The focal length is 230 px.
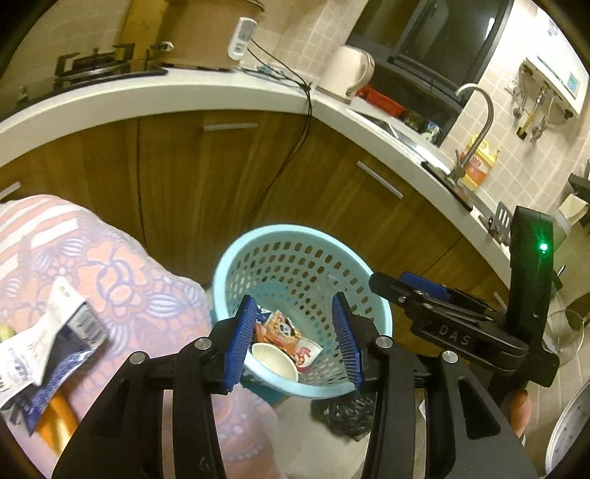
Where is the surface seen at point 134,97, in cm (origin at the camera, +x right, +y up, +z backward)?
(-23.2, 21.1, -21.2)

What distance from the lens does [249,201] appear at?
680 mm

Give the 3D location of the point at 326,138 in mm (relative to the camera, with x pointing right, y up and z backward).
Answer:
(85, 282, -553)

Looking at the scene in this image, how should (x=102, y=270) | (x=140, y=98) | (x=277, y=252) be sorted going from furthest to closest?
(x=277, y=252), (x=140, y=98), (x=102, y=270)

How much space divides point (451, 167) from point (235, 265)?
0.948m

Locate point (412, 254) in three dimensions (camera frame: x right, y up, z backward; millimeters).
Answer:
(302, -25, -523)

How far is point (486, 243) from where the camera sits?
371 millimetres

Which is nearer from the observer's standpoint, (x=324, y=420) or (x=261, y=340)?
(x=261, y=340)

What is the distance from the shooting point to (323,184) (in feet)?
2.032

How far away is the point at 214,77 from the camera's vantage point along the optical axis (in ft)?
1.120

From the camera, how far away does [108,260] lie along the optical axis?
6.43 inches

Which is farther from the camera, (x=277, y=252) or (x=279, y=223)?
(x=279, y=223)

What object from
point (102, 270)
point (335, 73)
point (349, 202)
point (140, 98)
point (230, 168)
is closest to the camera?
point (102, 270)

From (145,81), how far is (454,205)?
2.063 feet

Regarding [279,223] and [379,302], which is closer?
[379,302]

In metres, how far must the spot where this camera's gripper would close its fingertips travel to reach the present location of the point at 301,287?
0.337

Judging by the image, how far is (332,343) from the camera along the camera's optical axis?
1.355 feet

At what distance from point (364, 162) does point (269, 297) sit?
1.299ft

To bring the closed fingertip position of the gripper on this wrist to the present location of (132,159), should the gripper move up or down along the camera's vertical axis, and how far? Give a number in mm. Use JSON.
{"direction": "up", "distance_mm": 180}

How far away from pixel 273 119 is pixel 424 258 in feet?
1.663

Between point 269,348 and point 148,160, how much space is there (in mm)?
398

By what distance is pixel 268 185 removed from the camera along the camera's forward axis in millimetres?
690

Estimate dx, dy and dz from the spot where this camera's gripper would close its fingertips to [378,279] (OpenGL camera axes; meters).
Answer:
(0.068, 0.006, -0.042)

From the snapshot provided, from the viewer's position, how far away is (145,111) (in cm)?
24.4

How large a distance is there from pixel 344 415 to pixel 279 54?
5.186 feet

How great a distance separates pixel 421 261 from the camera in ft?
1.684

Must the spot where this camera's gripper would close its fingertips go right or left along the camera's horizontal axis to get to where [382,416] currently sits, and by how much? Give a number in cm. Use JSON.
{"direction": "right", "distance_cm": 2.4}
